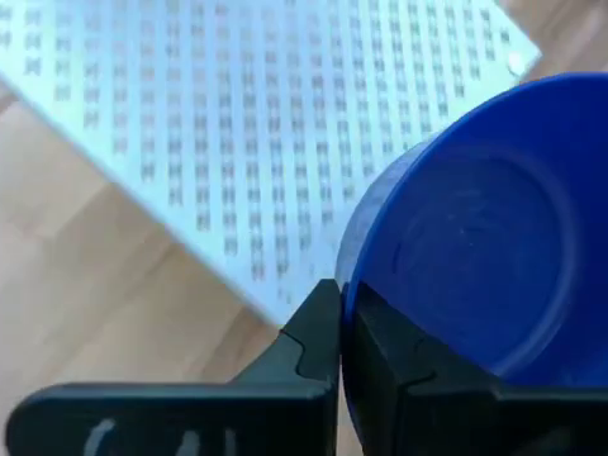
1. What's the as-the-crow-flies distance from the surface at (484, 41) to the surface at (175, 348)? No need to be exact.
0.30 m.
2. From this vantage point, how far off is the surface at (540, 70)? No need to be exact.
0.45 m.
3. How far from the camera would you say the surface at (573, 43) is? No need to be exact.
0.47 m.
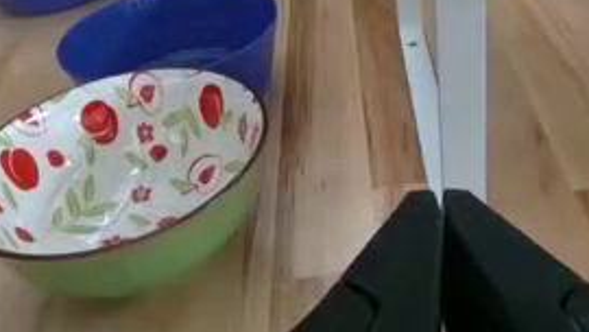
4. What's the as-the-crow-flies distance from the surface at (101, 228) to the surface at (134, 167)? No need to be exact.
0.03 m.
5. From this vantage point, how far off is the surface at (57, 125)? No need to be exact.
0.33 m.
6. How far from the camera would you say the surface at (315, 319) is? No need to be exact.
0.07 m.
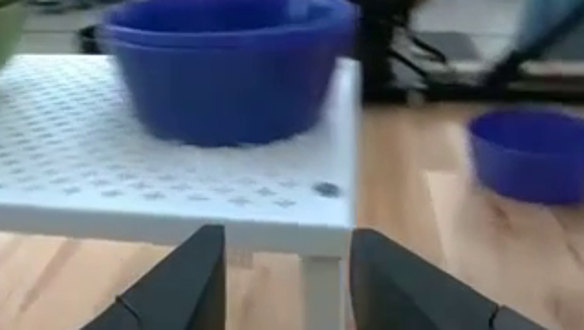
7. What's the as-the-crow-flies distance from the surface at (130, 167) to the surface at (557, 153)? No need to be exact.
0.44 m.
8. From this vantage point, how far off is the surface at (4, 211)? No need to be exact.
0.21 m.
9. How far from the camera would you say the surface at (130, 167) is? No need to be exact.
0.24 m.
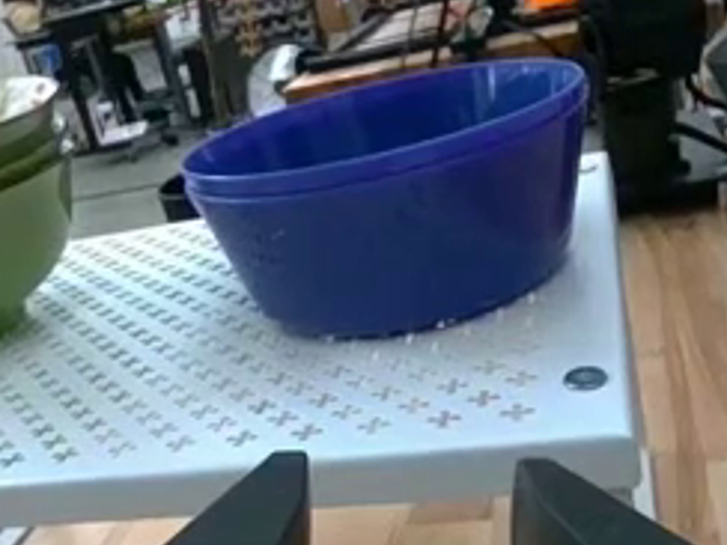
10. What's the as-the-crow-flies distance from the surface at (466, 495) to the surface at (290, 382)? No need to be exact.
0.07 m.
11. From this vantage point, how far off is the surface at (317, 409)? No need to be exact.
0.23 m.
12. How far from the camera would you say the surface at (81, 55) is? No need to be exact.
4.10 m.
